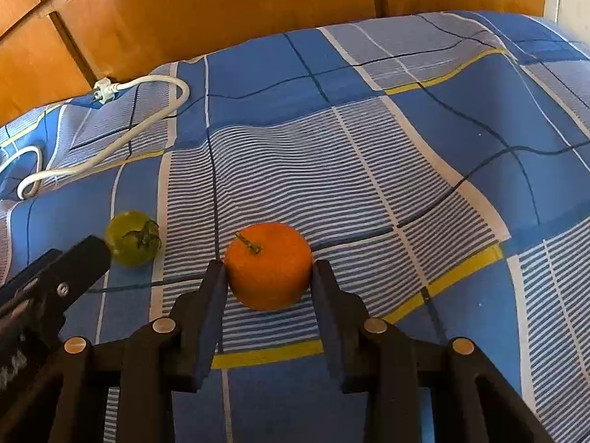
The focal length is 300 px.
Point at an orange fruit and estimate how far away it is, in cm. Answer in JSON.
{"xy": [268, 272], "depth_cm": 10.7}
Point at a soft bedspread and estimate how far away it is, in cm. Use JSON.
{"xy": [422, 149], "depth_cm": 16.8}
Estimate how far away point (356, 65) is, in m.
0.243
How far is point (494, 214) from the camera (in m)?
0.115
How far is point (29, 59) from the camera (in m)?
0.284
